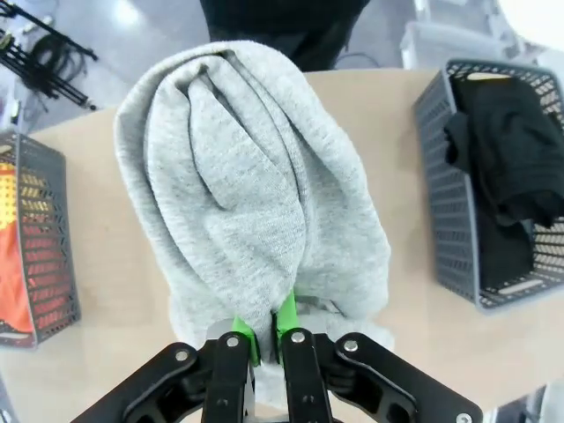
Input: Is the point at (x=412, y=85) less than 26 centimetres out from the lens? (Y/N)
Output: N
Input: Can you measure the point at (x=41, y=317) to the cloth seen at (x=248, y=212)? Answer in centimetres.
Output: 39.3 centimetres
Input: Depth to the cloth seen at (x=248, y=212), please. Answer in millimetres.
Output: 118 millimetres
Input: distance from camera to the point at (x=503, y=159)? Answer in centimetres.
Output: 27.7 centimetres
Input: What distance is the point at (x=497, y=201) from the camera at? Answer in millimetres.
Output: 298 millimetres
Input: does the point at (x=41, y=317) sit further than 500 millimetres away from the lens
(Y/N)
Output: N
